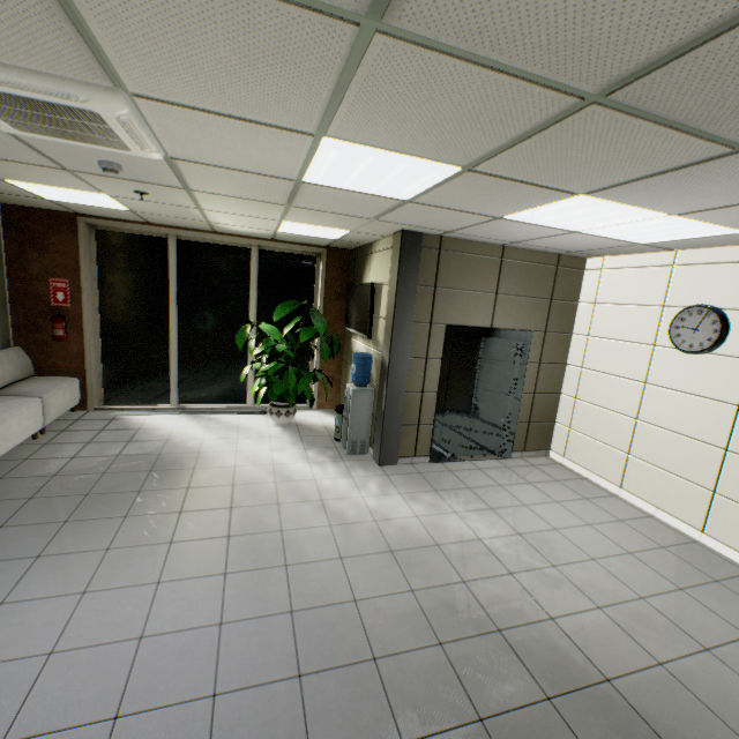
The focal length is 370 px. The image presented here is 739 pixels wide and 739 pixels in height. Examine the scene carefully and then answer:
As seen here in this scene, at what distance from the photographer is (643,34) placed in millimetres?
1188

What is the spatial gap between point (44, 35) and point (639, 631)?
5.04m

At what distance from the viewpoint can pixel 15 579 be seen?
2871 millimetres

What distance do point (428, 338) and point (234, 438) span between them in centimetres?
343

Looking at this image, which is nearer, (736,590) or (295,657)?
(295,657)

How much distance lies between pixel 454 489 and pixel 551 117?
423 centimetres

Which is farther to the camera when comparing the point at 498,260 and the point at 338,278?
the point at 338,278

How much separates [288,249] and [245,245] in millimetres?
780

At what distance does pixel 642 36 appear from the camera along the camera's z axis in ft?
3.93

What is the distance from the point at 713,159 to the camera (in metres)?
2.03

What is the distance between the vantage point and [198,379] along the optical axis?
7129 millimetres

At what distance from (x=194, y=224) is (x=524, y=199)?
202 inches

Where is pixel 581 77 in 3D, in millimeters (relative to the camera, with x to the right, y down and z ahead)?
(823, -1132, 1435)

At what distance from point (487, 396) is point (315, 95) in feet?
16.3

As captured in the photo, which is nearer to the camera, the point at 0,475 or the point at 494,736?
the point at 494,736

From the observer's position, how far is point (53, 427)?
567cm

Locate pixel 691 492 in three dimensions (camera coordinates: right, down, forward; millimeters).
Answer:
(3770, 1442, 4332)

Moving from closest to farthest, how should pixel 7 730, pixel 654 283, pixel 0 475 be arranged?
pixel 7 730, pixel 0 475, pixel 654 283

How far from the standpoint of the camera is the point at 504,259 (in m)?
5.33

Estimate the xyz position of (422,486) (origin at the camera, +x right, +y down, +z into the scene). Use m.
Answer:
(0.70, 1.55, 4.90)

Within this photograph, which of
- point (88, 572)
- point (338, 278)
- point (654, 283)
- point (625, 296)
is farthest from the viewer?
point (338, 278)

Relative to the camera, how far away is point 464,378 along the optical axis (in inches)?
224

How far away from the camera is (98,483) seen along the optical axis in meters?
4.29
